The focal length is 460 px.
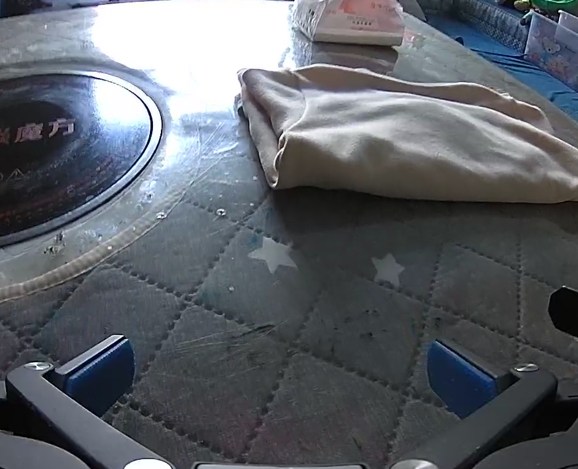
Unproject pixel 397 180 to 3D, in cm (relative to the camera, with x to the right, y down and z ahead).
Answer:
(6.5, -3.2, 26.8)

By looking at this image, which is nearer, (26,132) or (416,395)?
(416,395)

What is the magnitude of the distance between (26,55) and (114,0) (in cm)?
125.6

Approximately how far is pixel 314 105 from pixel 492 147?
5.30 inches

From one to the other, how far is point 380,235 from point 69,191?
0.182m

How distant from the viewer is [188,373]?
17.2 centimetres

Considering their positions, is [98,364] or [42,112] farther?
[42,112]

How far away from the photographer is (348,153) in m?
0.261

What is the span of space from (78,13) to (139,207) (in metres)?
0.426

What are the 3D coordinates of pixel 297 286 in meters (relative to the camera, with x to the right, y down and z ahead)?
(0.004, 0.025, 0.216)

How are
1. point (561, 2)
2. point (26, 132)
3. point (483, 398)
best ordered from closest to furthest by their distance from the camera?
1. point (483, 398)
2. point (26, 132)
3. point (561, 2)

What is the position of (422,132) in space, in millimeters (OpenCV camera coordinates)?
(94, -71, 306)

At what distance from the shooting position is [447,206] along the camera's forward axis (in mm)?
286

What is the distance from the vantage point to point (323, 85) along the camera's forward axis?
34.9 cm

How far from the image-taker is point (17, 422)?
0.079m

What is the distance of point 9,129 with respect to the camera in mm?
289

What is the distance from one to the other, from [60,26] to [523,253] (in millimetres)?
536

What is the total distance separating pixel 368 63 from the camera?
1.545ft

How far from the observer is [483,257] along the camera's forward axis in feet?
0.831

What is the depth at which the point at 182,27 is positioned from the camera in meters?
0.483

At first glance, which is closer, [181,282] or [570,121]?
[181,282]

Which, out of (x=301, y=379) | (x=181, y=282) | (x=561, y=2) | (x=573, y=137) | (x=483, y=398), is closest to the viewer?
(x=483, y=398)

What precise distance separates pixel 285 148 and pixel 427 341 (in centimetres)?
12.4
